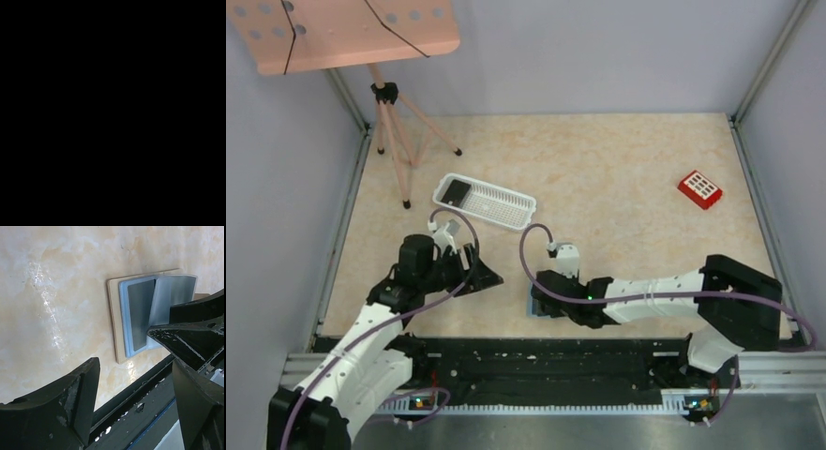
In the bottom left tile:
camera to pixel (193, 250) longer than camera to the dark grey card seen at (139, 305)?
yes
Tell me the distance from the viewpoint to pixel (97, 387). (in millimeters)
142 mm
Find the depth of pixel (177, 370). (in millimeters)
123 mm
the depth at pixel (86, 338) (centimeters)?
22.0 cm
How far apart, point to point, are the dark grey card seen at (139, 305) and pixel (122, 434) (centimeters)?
18.4 cm
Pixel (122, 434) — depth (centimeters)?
28.8 cm
